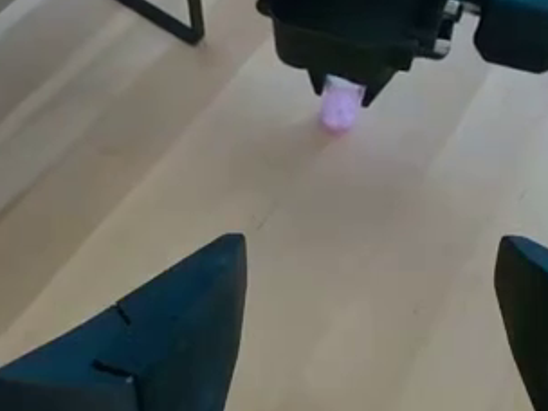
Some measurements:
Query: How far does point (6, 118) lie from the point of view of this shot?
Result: 15 inches from the camera.
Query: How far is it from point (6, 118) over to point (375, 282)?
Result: Estimated: 10 inches.
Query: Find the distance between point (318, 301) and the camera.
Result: The camera is 13 inches from point (318, 301).
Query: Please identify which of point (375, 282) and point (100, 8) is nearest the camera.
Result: Point (375, 282) is closer.
